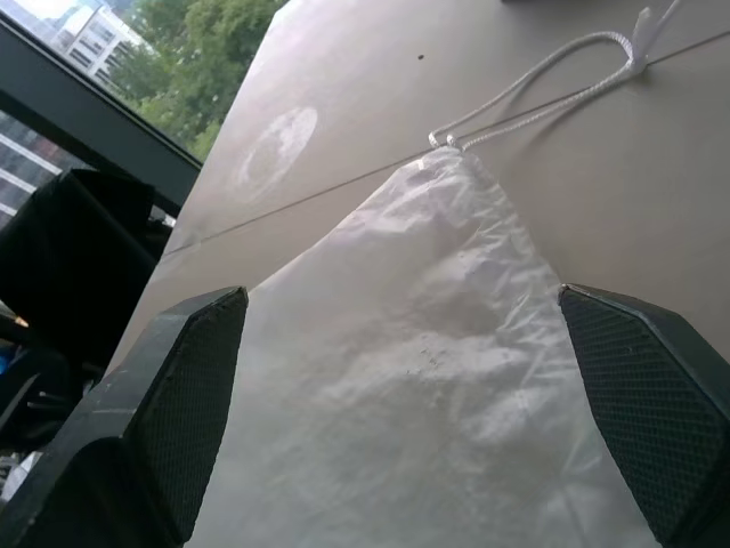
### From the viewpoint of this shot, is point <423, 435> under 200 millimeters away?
yes

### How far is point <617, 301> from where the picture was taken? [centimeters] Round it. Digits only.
8

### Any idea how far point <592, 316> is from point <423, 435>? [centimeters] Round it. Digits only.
7

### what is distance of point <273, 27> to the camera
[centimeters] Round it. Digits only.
61

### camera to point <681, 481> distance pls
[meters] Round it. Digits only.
0.06

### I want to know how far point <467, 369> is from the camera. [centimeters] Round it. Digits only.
14

